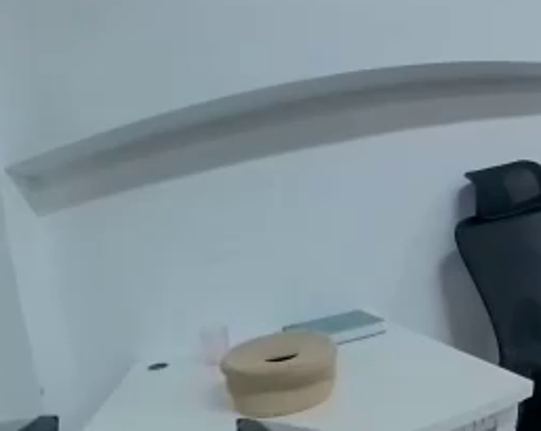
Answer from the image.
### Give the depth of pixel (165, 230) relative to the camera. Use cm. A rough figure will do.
99 cm or so.

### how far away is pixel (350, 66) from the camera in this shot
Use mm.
That's 1004 mm.

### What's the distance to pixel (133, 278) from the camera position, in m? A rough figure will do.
I'd estimate 0.95 m.

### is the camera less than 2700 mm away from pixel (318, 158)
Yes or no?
yes

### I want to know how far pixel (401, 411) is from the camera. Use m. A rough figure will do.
Maybe 0.48 m.

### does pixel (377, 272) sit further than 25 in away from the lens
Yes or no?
yes

